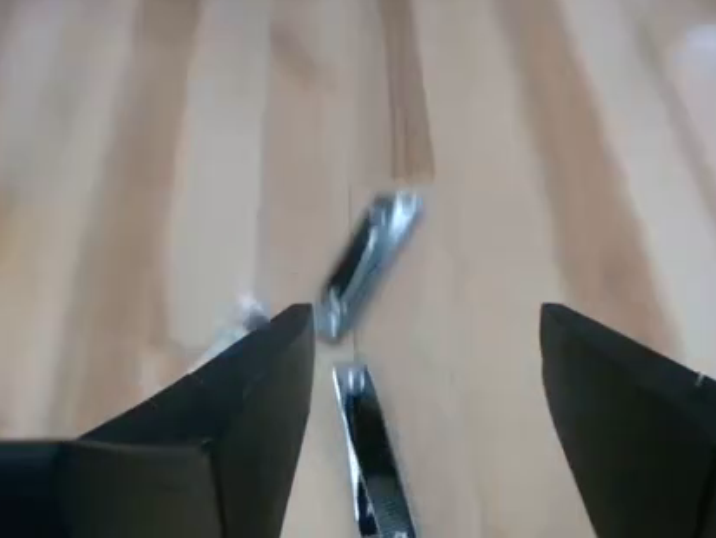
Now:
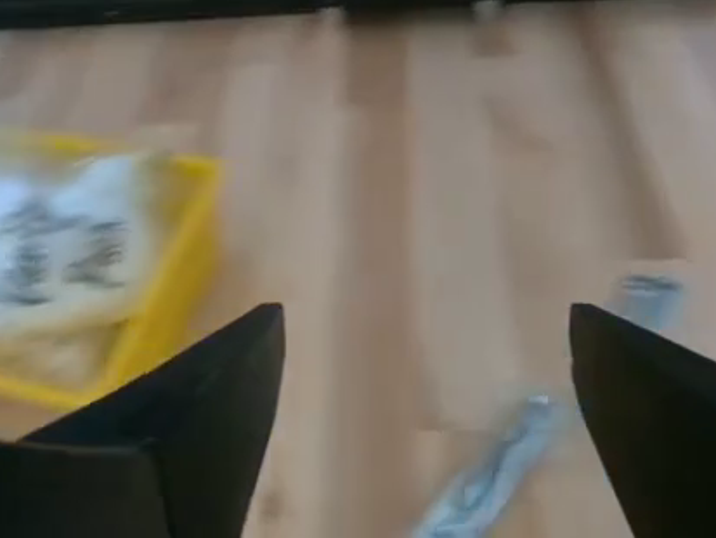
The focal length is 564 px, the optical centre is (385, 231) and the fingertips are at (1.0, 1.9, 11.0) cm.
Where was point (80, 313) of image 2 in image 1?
out of view
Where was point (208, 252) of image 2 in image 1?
out of view
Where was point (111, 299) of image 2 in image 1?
out of view
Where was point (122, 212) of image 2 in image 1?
out of view
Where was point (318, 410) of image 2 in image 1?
[51, 334]
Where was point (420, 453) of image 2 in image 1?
[142, 368]
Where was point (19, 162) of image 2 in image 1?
out of view
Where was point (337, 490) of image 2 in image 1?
[57, 405]
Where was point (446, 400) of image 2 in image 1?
[177, 317]
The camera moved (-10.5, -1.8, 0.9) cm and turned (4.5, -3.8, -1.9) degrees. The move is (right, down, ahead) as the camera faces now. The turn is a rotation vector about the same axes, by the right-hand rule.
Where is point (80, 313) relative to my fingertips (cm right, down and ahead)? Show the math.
Same point in image 1: out of view, so can't triangulate
Depth by eye ~ 21.6 cm
Right of the camera = (x - centre x) * depth / focal length = (80 - 385) * 21.6 / 564 = -11.7 cm
Down from the camera = (y - centre y) * depth / focal length = (313 - 231) * 21.6 / 564 = 3.1 cm
Offset = (right, down, depth) - fingertips = (-11.7, 3.1, 21.6) - (1.0, 1.9, 11.0) = (-12.7, 1.2, 10.6) cm
Between the fingers? no
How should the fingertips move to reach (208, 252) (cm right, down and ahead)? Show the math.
Same point in image 1: out of view, so can't triangulate
Depth by eye ~ 27.2 cm
Right of the camera = (x - centre x) * depth / focal length = (208 - 385) * 27.2 / 564 = -8.5 cm
Down from the camera = (y - centre y) * depth / focal length = (252 - 231) * 27.2 / 564 = 1.0 cm
Offset = (right, down, depth) - fingertips = (-8.5, 1.0, 27.2) - (1.0, 1.9, 11.0) = (-9.5, -0.9, 16.2) cm
Between the fingers? no
